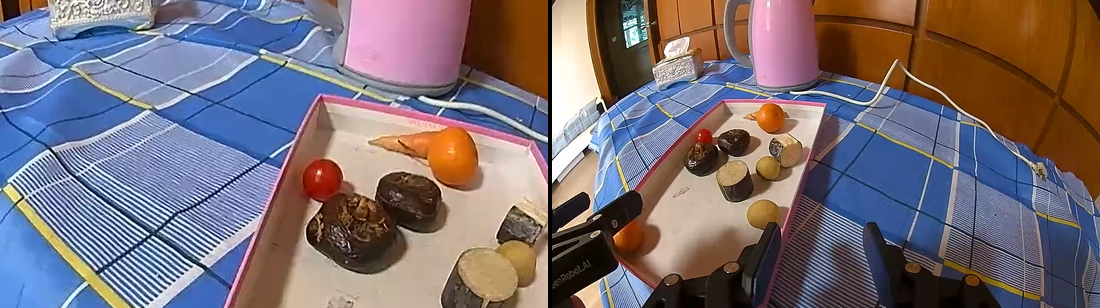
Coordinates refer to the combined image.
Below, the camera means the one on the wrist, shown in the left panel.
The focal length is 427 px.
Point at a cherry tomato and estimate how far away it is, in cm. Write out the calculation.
Location: (322, 178)
Endpoints: (303, 191), (339, 167)
Size in pixels = √((339 − 303)² + (191 − 167)²) = 43 px
Real size ≈ 2.7 cm
Depth = focal length × real size ÷ size in pixels = 427 × 2.7 ÷ 43 = 26.8 cm
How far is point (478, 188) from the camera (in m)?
0.30
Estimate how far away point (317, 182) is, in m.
0.26
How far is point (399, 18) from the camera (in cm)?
37.4
